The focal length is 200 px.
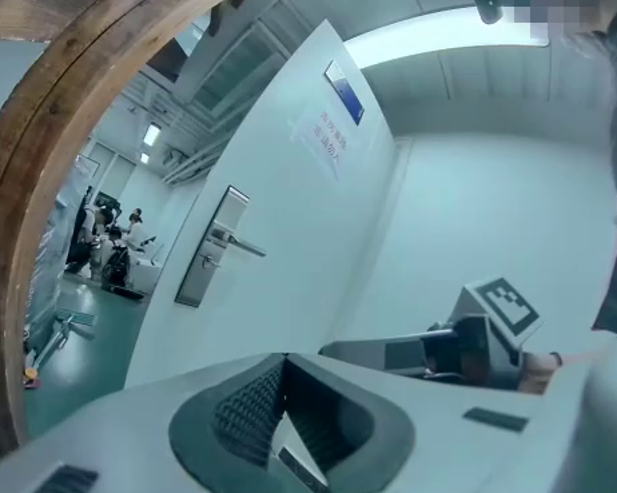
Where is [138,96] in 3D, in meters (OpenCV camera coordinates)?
(-2.428, -2.278, 1.956)

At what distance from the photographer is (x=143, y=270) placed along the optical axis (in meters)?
2.604

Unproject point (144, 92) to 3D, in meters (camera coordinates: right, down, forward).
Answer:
(-2.145, -2.151, 1.825)

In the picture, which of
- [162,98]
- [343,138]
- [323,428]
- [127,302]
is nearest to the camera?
[323,428]

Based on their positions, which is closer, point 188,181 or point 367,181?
point 367,181

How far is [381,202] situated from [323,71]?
745mm

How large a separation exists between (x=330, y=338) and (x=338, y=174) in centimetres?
83.4

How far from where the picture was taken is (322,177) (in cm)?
75.5

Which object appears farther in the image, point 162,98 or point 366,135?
point 162,98

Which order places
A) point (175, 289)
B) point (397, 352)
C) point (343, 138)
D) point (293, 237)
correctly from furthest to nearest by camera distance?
point (343, 138)
point (293, 237)
point (175, 289)
point (397, 352)

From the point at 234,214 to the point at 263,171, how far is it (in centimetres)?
15.9

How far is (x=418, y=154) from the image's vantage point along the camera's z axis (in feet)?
3.790

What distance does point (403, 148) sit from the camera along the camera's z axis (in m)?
1.222

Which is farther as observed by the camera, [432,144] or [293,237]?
[432,144]

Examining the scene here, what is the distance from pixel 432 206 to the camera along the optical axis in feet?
3.320

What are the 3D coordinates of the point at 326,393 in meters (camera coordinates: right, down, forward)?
(0.009, 0.060, 0.072)

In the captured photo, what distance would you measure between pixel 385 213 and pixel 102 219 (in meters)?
3.427

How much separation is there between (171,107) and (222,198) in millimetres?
3005

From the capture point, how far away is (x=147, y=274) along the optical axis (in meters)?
2.669

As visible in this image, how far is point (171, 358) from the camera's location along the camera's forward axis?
1.492ft

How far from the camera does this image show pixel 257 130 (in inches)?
20.48

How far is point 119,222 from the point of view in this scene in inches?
111.32

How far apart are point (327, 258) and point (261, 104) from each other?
631 millimetres
